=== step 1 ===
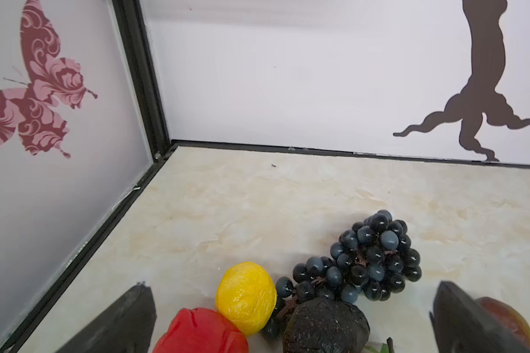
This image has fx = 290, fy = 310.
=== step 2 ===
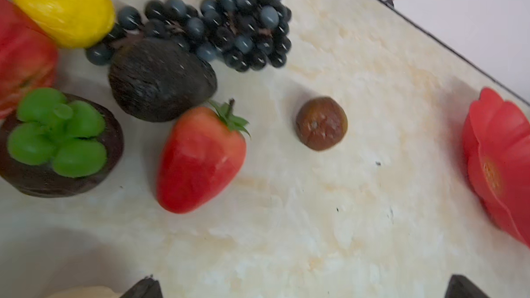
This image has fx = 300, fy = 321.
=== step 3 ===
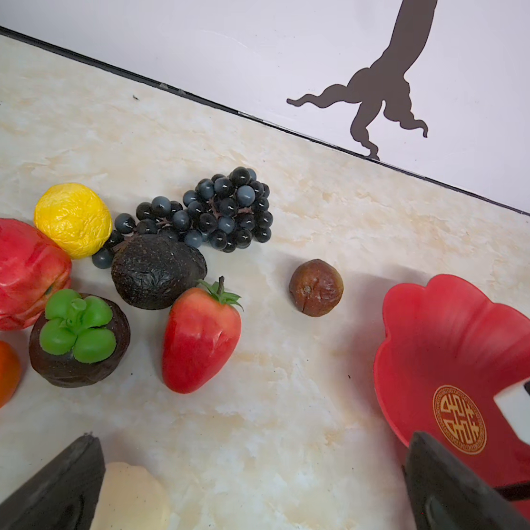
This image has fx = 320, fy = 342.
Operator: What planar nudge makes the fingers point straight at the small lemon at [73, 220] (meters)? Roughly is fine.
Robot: 0.13 metres left; 0.01 metres up
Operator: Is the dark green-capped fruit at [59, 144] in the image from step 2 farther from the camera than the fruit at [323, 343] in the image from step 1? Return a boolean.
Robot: false
